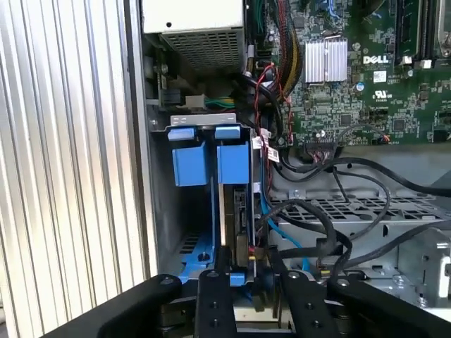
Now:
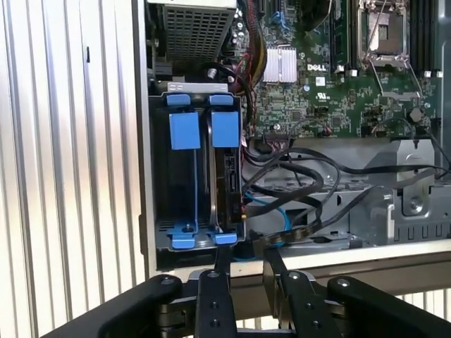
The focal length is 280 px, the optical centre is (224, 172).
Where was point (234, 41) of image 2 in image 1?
[270, 38]
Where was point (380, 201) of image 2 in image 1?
[433, 248]
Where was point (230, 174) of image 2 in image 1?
[240, 211]
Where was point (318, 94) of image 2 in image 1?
[376, 93]
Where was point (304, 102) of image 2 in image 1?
[357, 103]
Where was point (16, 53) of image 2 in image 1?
[66, 70]
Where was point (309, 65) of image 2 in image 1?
[366, 58]
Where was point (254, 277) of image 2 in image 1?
[260, 324]
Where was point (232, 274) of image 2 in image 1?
[236, 319]
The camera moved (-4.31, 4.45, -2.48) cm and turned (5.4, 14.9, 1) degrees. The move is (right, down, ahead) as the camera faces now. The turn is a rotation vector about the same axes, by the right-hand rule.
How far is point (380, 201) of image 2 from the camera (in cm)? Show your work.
Same point in image 1: (433, 248)
Lens distortion: small
Corrected for the turn = (433, 248) rotated by (-5.4, -14.9, -1) degrees = (341, 262)
Shift in y = 262 - 201 = 61 px
Pixels from centre = 262 - 172 = 90 px
Depth = (focal length * move down - pixels from centre * move ahead) / shift = (280 * 4.45 - 90 * (-2.48)) / 61 = (1246 - (-223.2)) / 61 = 1469.2 / 61 = 24.1 cm
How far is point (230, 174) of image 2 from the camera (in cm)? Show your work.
Same point in image 1: (240, 211)
Lens distortion: small
Corrected for the turn = (240, 211) rotated by (-5.4, -14.9, -1) degrees = (167, 240)
Shift in y = 240 - 174 = 66 px
Pixels from centre = 240 - 172 = 68 px
Depth = (focal length * move down - pixels from centre * move ahead) / shift = (280 * 4.45 - 68 * (-2.48)) / 66 = (1246 - (-168.64)) / 66 = 1414.64 / 66 = 21.4 cm
